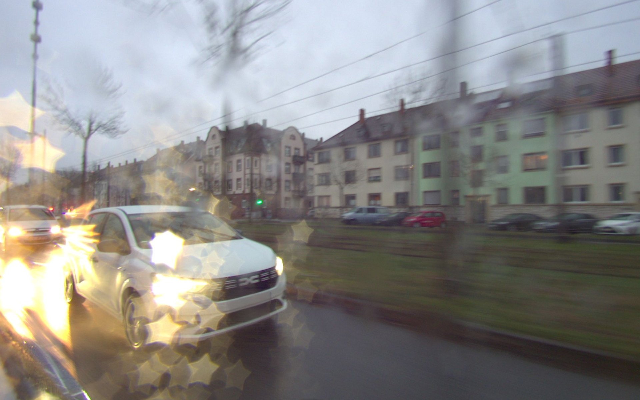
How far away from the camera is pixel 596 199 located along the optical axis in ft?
92.7

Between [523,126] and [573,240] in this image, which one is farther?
[523,126]

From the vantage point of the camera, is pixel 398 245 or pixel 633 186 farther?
pixel 633 186

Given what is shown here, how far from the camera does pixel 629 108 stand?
27093 mm

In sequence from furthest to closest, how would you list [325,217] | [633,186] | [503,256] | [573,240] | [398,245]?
[325,217] → [633,186] → [573,240] → [398,245] → [503,256]

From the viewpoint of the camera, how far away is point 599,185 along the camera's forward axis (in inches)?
1109

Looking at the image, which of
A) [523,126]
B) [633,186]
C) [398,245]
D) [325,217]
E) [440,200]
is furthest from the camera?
[325,217]

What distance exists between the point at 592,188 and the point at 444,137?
45.6 ft

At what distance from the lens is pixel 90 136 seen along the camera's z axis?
1759 cm

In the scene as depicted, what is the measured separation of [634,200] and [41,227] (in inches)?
1525

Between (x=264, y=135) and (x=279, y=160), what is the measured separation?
39.3m

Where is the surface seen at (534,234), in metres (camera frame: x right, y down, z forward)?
(13.32, 2.10, 20.19)

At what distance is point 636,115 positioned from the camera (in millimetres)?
26705

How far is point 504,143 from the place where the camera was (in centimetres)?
3290

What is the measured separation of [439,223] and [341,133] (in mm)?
25776

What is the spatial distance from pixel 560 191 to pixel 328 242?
31.2 feet

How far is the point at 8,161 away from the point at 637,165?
5846 cm

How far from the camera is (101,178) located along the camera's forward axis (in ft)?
173

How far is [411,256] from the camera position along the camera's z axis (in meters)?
8.97

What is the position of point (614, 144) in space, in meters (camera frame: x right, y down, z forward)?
(24.82, -4.40, 27.56)

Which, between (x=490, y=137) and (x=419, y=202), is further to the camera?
(x=419, y=202)

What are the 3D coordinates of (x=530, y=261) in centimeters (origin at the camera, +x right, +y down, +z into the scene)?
(513, 144, 790)

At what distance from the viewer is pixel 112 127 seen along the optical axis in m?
18.1
